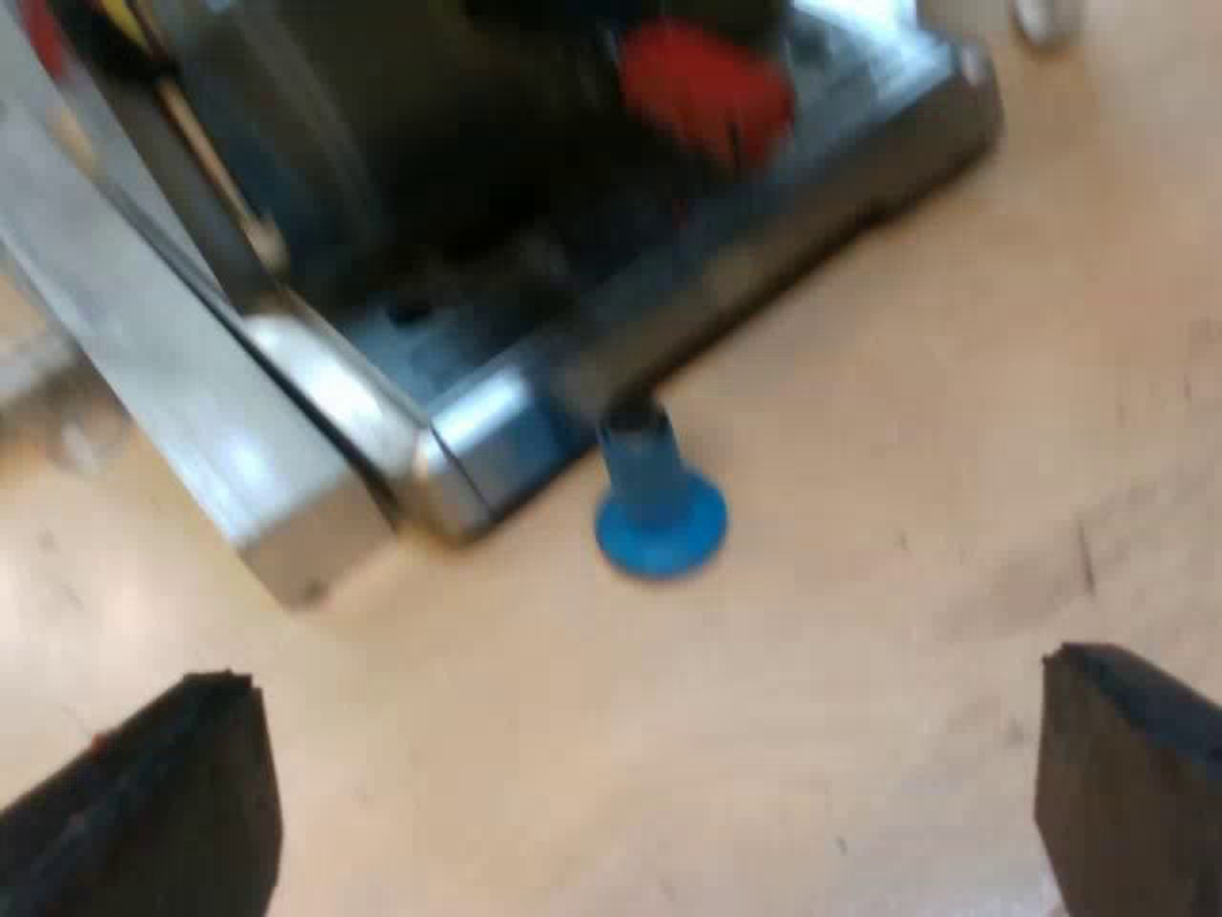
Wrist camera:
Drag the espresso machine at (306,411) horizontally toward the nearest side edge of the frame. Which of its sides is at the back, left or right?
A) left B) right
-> B
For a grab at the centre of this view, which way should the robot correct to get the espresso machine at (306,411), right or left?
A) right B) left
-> B
